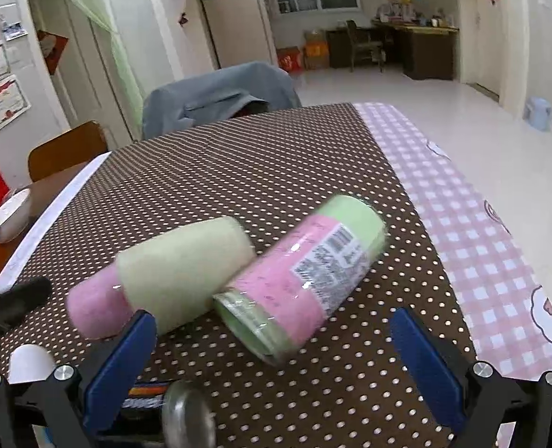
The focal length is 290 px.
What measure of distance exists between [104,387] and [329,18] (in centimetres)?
514.0

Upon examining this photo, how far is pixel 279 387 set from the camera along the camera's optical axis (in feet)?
0.607

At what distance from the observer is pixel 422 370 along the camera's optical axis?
7.9 centimetres

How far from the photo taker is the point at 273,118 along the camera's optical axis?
0.575m

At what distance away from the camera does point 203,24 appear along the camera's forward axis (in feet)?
9.156

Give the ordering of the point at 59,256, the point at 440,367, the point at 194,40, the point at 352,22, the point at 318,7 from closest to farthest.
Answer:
the point at 440,367 < the point at 59,256 < the point at 194,40 < the point at 352,22 < the point at 318,7

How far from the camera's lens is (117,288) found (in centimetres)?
21.5

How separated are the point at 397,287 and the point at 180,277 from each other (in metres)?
0.174

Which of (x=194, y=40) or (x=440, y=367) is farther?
(x=194, y=40)

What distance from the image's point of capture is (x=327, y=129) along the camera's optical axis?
1.591ft

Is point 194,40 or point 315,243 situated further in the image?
point 194,40

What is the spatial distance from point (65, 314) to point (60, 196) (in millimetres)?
395

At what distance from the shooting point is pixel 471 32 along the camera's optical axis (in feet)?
7.867

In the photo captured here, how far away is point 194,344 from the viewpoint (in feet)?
0.737

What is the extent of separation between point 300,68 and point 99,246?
4550 millimetres

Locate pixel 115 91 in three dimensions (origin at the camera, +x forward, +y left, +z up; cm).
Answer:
(188.5, 125.8, 105.3)

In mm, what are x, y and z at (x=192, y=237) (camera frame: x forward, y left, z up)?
(224, 65, -11)

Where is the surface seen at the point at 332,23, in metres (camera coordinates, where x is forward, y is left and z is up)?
(3.882, -0.925, 3.252)

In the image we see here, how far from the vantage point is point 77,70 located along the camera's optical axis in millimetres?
1649

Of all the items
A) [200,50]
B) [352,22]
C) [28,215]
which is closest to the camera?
[28,215]

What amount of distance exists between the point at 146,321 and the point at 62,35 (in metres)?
2.542

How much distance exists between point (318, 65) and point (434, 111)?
2.452 metres

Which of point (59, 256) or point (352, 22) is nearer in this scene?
point (59, 256)
